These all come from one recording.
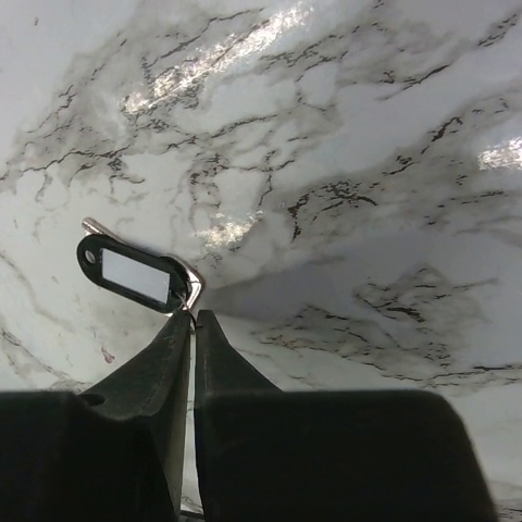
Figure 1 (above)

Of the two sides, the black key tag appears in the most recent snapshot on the left.
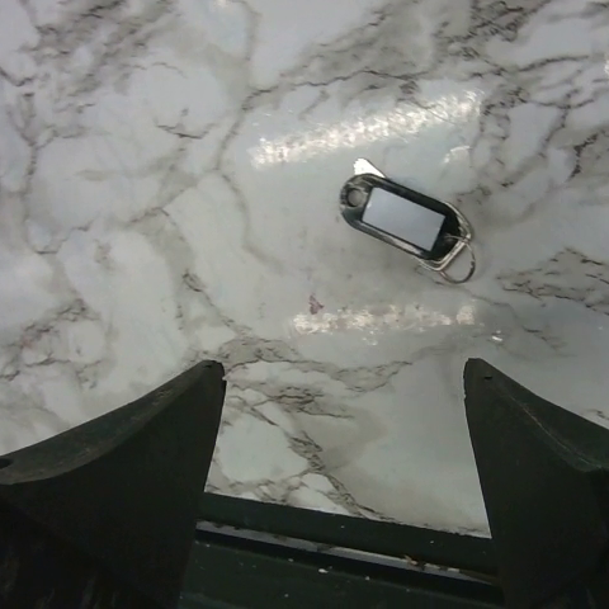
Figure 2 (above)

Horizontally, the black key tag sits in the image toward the right.
